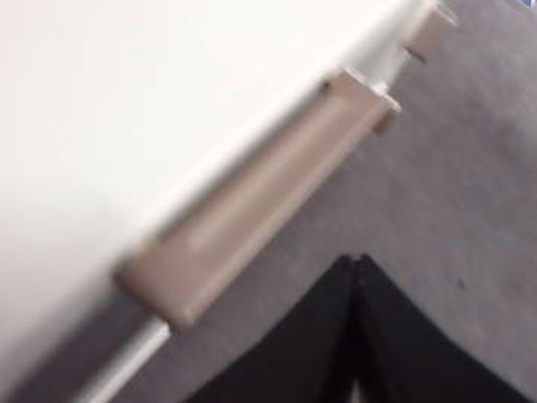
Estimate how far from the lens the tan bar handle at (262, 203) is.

25.3cm

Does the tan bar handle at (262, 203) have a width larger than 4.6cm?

no

